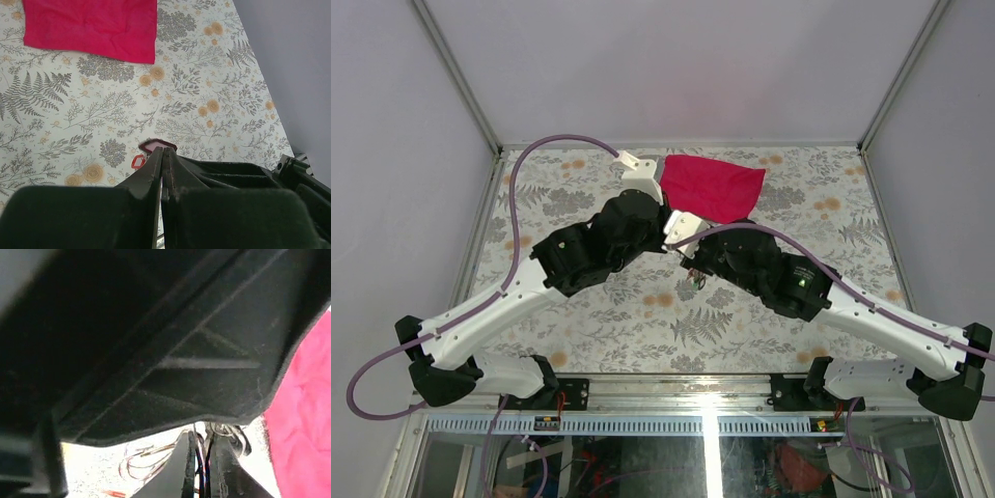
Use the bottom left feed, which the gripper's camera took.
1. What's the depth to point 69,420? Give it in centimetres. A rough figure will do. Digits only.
6
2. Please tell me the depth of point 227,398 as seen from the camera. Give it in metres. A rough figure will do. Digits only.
0.11
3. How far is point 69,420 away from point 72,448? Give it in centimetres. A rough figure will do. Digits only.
37
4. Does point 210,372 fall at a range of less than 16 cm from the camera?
Yes.
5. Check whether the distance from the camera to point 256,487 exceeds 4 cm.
Yes.
